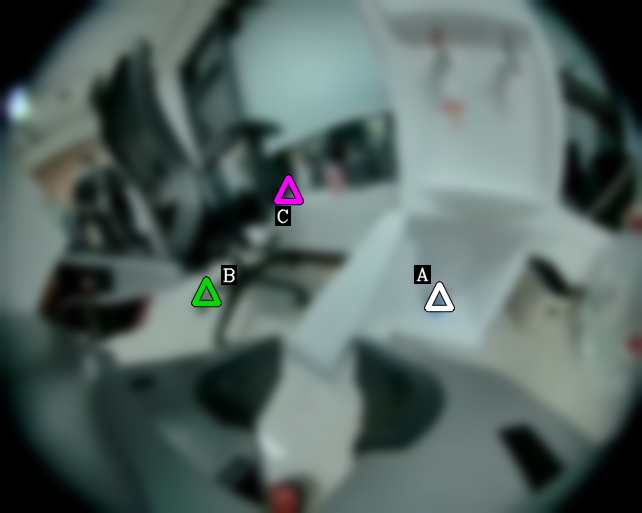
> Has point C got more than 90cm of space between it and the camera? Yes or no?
No.
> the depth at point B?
Estimated at 68.6cm.
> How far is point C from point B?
About 67.0cm apart.
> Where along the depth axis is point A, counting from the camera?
Depth: 33.7cm.
